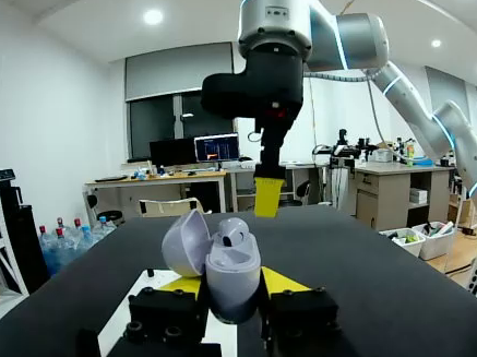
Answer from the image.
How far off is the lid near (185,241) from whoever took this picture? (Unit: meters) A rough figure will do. Roughly 0.10 meters
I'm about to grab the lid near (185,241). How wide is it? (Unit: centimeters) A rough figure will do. Roughly 2 centimeters
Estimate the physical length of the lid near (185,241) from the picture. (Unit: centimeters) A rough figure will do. Roughly 3 centimeters
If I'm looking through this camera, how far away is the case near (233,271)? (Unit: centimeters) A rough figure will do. Roughly 9 centimeters
